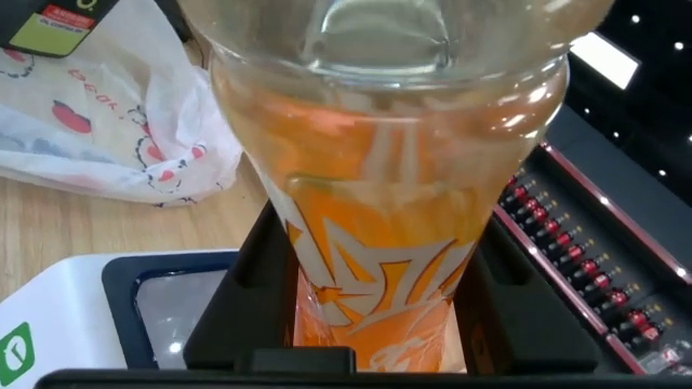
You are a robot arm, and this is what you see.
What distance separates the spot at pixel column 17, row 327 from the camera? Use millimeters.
The estimated depth of the spot at pixel column 17, row 327 from the camera is 122 millimeters.
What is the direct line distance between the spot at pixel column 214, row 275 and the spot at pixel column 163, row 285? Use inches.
The real-world distance between the spot at pixel column 214, row 275 and the spot at pixel column 163, row 285 is approximately 1.1 inches.
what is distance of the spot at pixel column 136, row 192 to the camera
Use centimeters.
The z-distance from the camera to the spot at pixel column 136, row 192 is 23.5 centimeters.
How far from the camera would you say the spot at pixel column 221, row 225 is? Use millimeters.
The spot at pixel column 221, row 225 is at a depth of 311 millimeters.
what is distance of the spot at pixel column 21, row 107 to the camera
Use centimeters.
The spot at pixel column 21, row 107 appears at a camera distance of 21.7 centimeters.
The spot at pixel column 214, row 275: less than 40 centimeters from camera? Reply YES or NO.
YES
